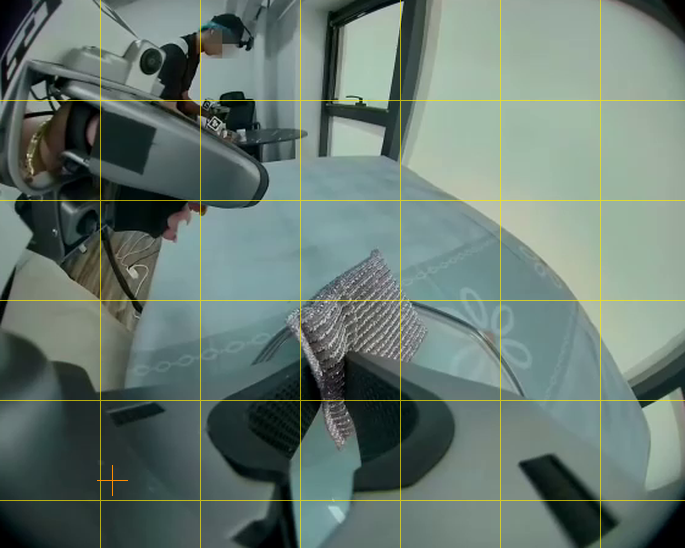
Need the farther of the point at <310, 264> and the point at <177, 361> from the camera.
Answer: point at <310, 264>
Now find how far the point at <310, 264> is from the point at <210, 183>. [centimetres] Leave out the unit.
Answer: 19.0
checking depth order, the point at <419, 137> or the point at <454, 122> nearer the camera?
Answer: point at <454, 122>
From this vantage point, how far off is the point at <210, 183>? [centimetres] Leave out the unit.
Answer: 6.0
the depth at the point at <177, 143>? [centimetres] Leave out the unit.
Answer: 4.4
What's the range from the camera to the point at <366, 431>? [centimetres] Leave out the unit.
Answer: 8.7
